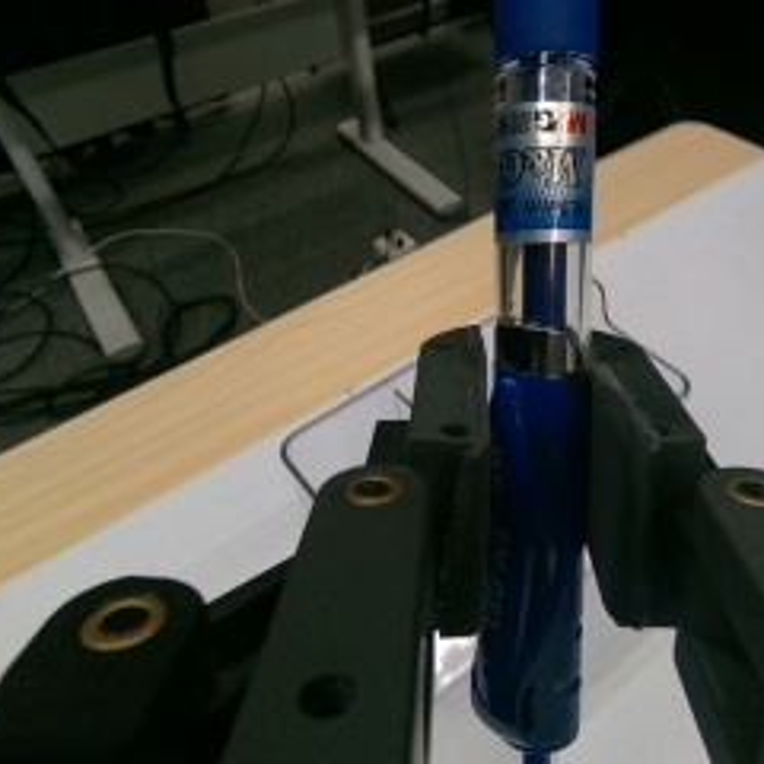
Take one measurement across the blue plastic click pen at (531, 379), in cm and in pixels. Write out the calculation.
Physical size ~ 1.3 cm
Edge pixels: (493, 378), (582, 381)
Size in the image = sqrt((582 - 493)**2 + (381 - 378)**2) = 89 px
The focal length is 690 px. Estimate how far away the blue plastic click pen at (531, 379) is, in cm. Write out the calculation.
Distance = focal length * physical size / size in the image = 690 * 1.3 / 89 = 10.1 cm
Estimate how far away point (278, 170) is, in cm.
174.3
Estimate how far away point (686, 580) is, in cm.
8.0
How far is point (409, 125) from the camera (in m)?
1.876
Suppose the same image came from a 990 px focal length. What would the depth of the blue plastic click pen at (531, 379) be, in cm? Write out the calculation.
Distance = focal length * physical size / size in the image = 990 * 1.3 / 89 = 14.5 cm
